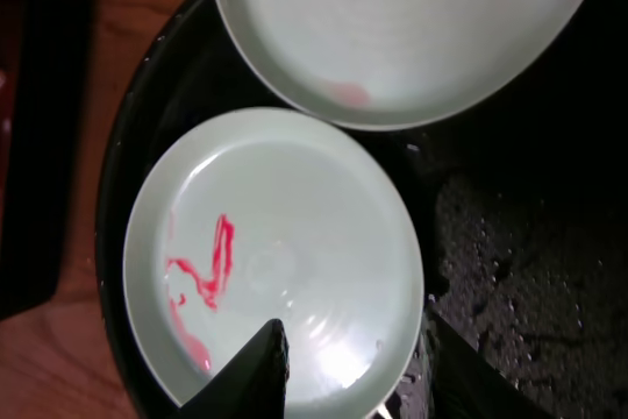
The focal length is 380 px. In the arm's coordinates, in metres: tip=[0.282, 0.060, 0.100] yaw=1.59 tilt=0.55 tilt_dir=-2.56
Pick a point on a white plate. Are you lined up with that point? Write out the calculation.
White plate: pixel (270, 210)
Spot straight below the gripper: (406, 282)
Error right in the image ~ -0.080 m
Error up in the image ~ 0.037 m
Image right, in the arm's axes = (cos(yaw), sin(yaw)) = (cos(1.59), sin(1.59)) = (-0.019, 1.000)
Image up, in the arm's axes = (-sin(yaw), cos(yaw)) = (-1.000, -0.019)
Move = error right * image right + error up * image up = -0.080 * (-0.019, 1.000) + 0.037 * (-1.000, -0.019) = (-0.035, -0.081) m
Target = tip + move = (0.282, 0.060) + (-0.035, -0.081) = (0.247, -0.021) m
Length of the move = sqrt((-0.035)**2 + (-0.081)**2) = 0.088 m
Lined up (within 0.02 m)? 0.088 >= 0.02, so no
